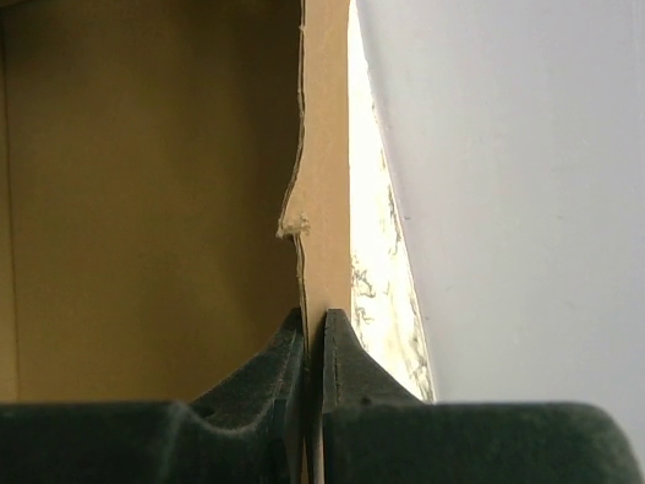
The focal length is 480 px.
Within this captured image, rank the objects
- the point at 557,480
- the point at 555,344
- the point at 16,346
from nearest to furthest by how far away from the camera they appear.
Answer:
the point at 557,480, the point at 16,346, the point at 555,344

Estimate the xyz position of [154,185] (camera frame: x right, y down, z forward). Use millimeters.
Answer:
(-74, -25, 214)

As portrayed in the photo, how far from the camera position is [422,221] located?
53.3 cm

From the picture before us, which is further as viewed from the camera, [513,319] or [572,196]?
[513,319]

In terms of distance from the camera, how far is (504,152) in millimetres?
457

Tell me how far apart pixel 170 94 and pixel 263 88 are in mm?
45

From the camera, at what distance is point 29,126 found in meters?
0.238

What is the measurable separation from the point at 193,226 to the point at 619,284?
1.320ft

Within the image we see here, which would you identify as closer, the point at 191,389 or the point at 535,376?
the point at 191,389

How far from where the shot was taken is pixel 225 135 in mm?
202

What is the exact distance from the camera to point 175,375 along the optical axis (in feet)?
0.679

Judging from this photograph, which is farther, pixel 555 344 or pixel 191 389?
pixel 555 344

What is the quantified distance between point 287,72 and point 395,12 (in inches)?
13.37

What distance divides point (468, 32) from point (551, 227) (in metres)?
0.199

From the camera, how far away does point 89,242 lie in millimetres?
226

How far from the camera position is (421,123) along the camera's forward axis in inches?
19.61

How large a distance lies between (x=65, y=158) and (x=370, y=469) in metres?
0.242

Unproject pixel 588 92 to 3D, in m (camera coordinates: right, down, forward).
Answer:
(0.225, -0.126, 0.399)

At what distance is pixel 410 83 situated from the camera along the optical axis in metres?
0.491

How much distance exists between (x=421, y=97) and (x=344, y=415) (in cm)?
49.4

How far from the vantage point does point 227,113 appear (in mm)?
202

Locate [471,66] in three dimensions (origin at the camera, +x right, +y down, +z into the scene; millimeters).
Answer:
(141, -164, 450)

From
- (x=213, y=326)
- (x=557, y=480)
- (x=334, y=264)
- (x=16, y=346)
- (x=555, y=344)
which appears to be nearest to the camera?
(x=557, y=480)
